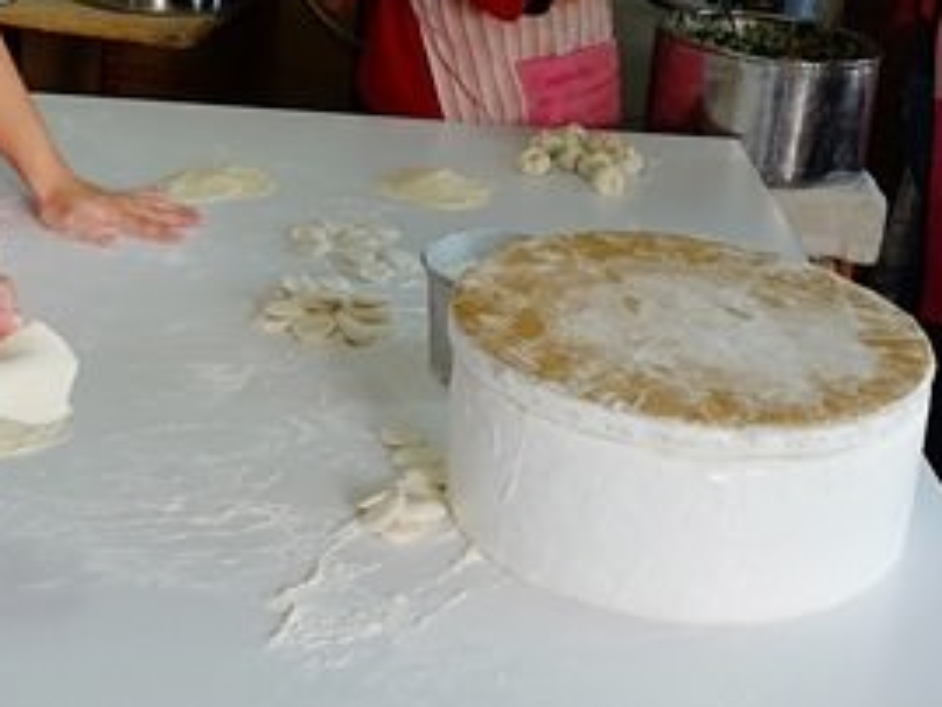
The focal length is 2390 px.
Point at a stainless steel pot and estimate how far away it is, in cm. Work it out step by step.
Position in the image: (768, 89)
Edge pixels: (656, 57), (870, 120)
Apparent size = √((870 − 656)² + (120 − 57)²) = 223 px
True size ≈ 30.6 cm
Depth = focal length × true size ÷ apparent size = 2390 × 30.6 ÷ 223 = 328.0 cm
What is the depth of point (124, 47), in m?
4.03
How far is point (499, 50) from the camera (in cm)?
313.6
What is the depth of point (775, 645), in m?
1.90
